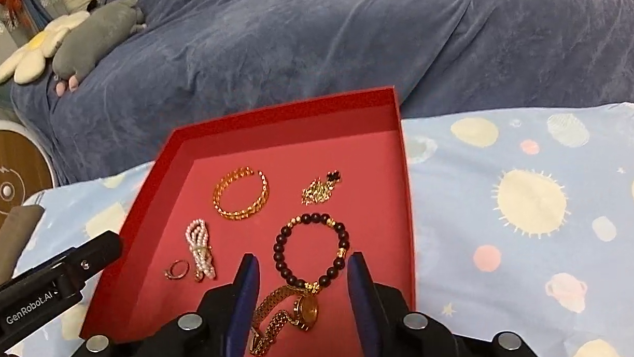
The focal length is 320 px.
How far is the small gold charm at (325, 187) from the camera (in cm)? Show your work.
Physical span ≈ 3.9 cm
Opposite edges: (301, 201), (340, 179)
Span in the image = √((340 − 301)² + (201 − 179)²) = 45 px
Depth = focal length × physical span ÷ span in the image = 320 × 3.9 ÷ 45 = 27.7 cm
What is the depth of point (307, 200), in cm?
27.1
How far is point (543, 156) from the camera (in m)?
0.224
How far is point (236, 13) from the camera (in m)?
0.755
